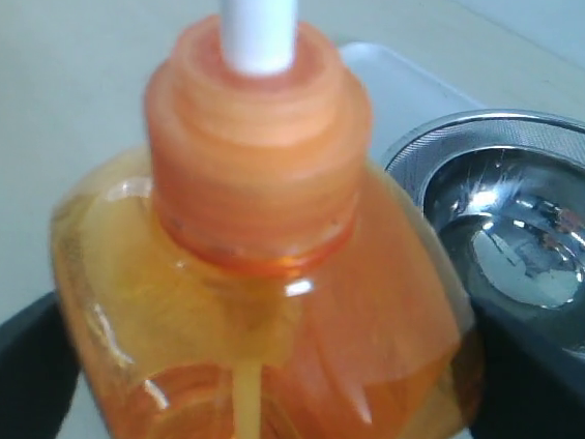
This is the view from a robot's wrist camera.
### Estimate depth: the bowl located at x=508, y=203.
32.4 centimeters

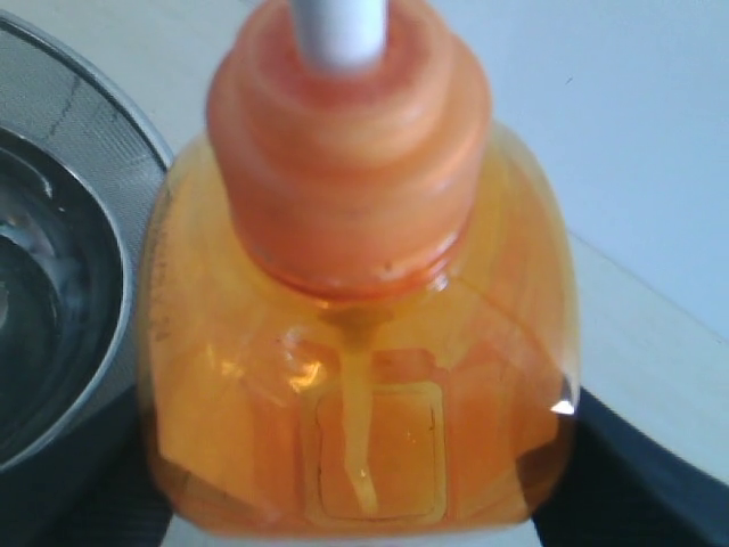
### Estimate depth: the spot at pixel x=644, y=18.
33.3 centimeters

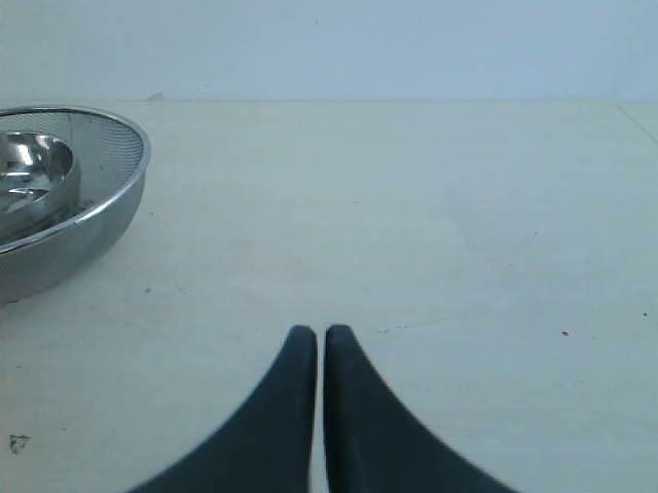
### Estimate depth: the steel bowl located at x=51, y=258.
31.9 centimeters

